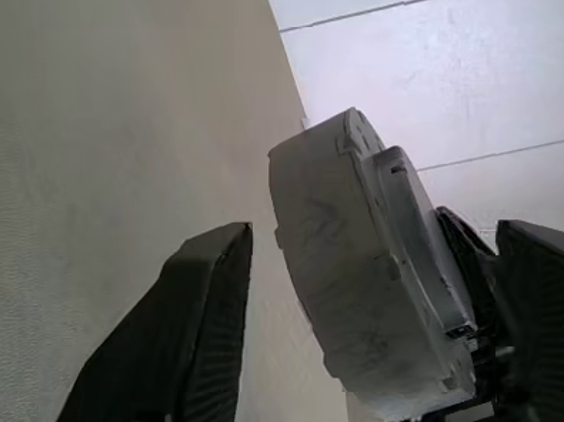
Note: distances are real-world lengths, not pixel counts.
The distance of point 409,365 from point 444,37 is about 30.4 in.
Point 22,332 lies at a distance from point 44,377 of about 0.7 in.
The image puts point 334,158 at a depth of 4.5 in.
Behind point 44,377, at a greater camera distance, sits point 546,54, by 24.6 in.
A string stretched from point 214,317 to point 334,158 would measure 1.9 in.
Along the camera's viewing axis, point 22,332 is 7.2 in out.
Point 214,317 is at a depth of 3.0 in.
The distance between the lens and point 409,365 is 4.3 in.
